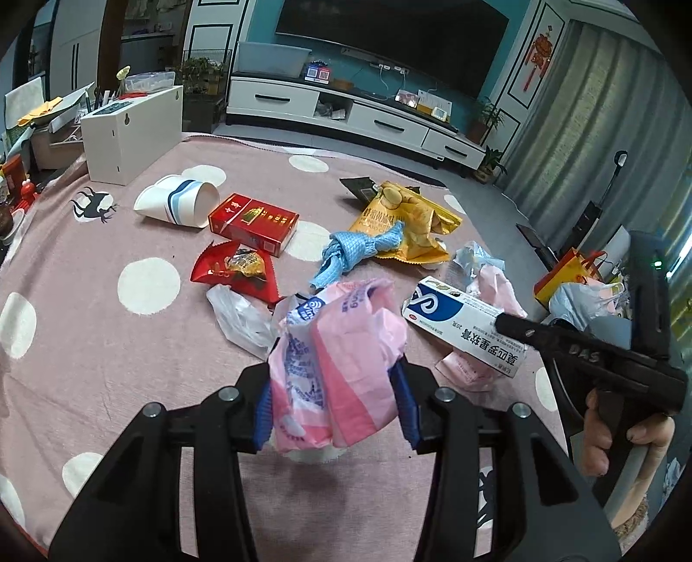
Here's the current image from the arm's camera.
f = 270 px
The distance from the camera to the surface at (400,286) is 0.302 metres.
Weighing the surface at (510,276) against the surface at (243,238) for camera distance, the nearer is the surface at (243,238).
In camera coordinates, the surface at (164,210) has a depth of 0.240 metres.
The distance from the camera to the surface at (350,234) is 0.277 metres.
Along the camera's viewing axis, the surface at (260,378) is 0.087 metres out.
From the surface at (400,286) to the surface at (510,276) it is 1.273 metres.
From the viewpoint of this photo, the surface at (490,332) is 0.204 metres away.
